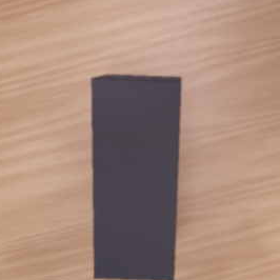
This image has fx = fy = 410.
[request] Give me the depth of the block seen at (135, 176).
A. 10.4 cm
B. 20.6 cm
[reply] B
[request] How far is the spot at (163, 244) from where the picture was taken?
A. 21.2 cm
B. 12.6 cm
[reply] A
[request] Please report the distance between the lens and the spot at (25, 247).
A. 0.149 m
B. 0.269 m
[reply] B
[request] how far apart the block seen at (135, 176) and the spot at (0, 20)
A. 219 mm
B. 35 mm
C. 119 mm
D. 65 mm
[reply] C
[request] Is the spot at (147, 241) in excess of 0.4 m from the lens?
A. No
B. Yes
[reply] A
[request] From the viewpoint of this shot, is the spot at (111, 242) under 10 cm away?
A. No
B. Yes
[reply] A
